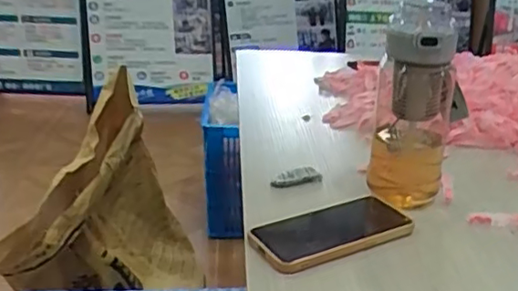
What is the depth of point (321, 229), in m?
0.595
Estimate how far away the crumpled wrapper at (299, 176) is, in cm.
70.0
